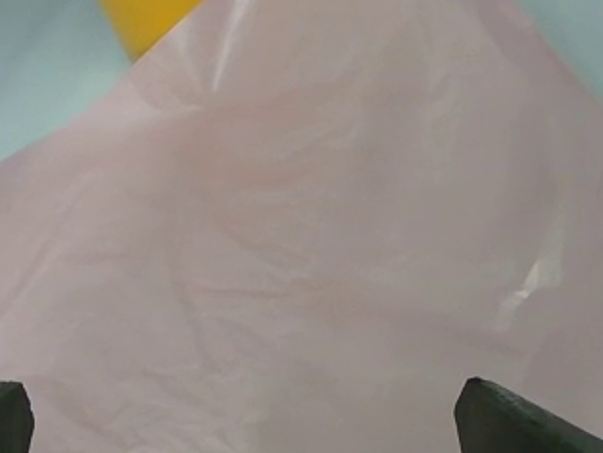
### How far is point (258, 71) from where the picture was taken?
~56.5 cm

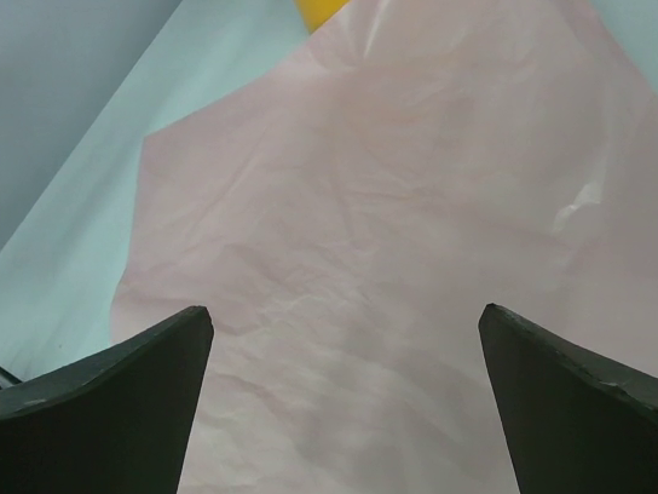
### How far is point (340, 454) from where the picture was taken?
~34.0 cm

